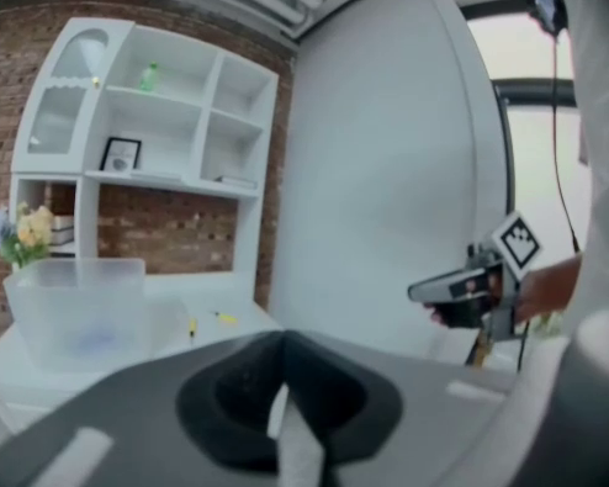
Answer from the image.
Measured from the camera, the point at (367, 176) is 78 centimeters away.
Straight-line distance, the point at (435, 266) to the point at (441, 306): 43 centimeters.
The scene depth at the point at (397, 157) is 68 centimeters.
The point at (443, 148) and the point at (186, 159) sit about 110 centimeters from each other.
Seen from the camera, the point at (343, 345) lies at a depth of 9 centimeters.
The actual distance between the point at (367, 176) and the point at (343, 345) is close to 82 centimeters.
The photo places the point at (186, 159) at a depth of 75 centimeters.
